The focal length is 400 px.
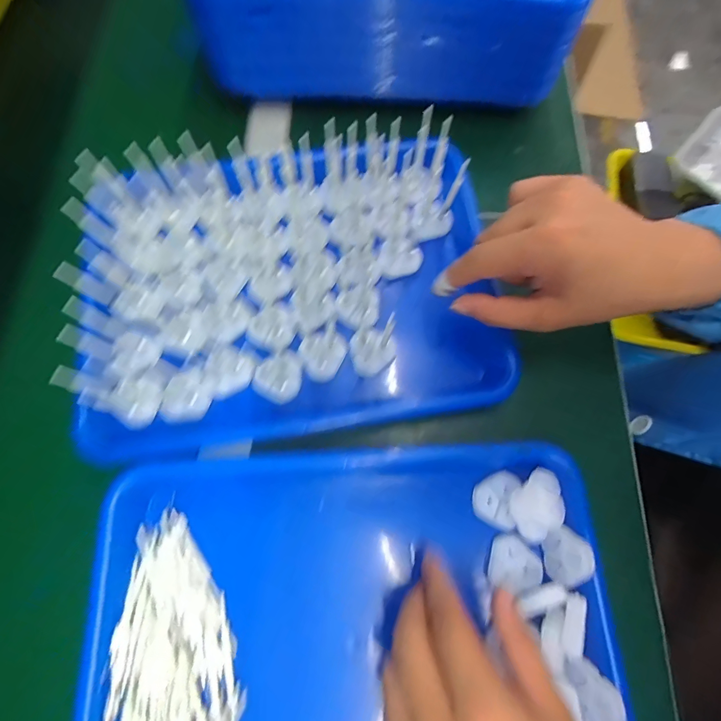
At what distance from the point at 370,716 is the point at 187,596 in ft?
0.473

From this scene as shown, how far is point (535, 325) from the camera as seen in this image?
0.878ft

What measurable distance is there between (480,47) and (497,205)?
0.492ft

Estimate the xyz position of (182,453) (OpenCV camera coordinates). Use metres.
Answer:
(-0.128, 0.067, 0.285)

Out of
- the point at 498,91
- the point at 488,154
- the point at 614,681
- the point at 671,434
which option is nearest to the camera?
the point at 614,681

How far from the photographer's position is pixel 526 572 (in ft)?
0.909

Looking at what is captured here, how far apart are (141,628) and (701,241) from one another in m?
0.440

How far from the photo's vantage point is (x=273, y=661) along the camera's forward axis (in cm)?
26.4

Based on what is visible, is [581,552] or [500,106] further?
[500,106]

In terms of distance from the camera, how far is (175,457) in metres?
0.284

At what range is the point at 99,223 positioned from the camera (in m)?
0.302

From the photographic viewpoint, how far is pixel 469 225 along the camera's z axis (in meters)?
0.362

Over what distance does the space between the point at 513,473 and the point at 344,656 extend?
174mm

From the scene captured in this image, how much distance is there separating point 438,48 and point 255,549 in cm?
43.3

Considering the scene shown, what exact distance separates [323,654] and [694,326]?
34.9cm

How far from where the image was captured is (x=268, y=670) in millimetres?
261

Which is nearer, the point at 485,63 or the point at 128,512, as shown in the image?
the point at 128,512

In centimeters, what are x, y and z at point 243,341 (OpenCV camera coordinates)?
(-9.5, -1.6, 32.2)

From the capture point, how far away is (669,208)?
23.28 inches

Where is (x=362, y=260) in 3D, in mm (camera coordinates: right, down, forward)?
(2, -86, 341)

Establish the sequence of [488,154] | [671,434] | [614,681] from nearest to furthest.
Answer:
1. [614,681]
2. [671,434]
3. [488,154]

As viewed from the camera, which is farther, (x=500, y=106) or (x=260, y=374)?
(x=500, y=106)

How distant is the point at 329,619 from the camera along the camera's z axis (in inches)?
10.97
